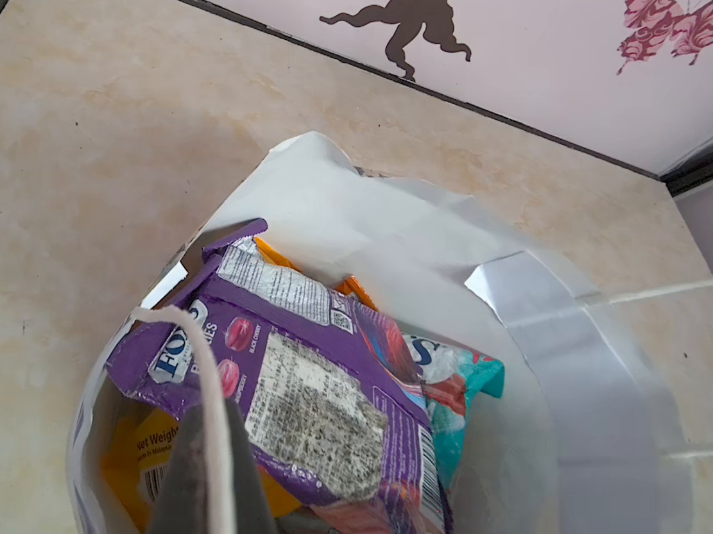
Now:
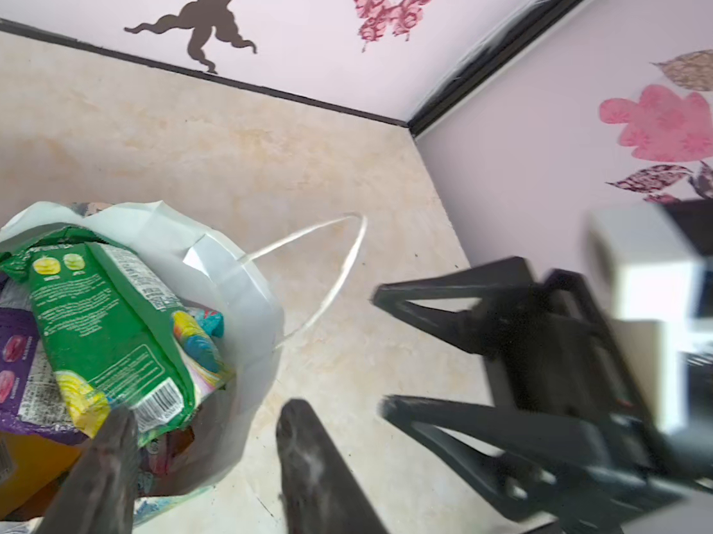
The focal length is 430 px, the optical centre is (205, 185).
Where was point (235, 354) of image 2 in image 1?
[529, 437]
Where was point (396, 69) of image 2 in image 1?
[662, 102]
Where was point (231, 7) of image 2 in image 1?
[451, 1]
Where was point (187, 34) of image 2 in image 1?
[389, 30]
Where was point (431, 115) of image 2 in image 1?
[705, 171]
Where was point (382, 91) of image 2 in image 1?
[633, 129]
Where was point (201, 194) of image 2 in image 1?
hidden
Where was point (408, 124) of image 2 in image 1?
[664, 178]
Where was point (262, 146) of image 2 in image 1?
[469, 170]
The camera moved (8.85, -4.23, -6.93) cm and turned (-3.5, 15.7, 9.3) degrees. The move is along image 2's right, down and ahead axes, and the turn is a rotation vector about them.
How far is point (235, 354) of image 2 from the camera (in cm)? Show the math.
Match in image 1: (529, 437)
Lens distortion: small, but non-square pixels can throw off triangulation
Depth ~ 32.1 cm
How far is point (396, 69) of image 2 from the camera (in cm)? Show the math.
Match in image 1: (662, 102)
Lens distortion: small, but non-square pixels can throw off triangulation
Depth ~ 93.8 cm
